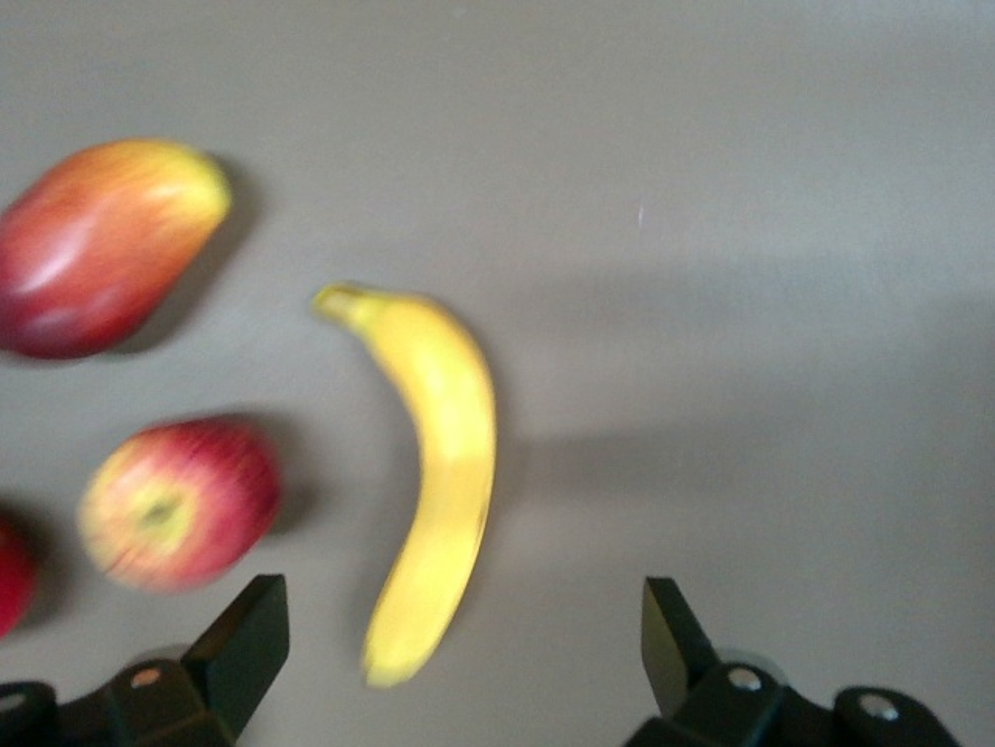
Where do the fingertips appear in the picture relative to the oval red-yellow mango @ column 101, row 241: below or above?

The fingertips appear below the oval red-yellow mango @ column 101, row 241 in the picture.

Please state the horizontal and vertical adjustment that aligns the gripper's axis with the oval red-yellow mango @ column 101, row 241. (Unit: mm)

Move the gripper 148 mm left and 110 mm up.

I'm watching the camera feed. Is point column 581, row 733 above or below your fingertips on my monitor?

Point column 581, row 733 appears below the fingertips in the photo.

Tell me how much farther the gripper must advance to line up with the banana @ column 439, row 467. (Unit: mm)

About 107 mm along the axis.

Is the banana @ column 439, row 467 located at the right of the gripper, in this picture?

No

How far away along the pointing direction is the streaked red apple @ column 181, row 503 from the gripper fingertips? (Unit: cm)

Still 7.4 cm.

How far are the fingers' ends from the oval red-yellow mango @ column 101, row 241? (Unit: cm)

Roughly 20.2 cm.

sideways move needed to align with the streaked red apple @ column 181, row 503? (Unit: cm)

I'd say 11.8 cm left.

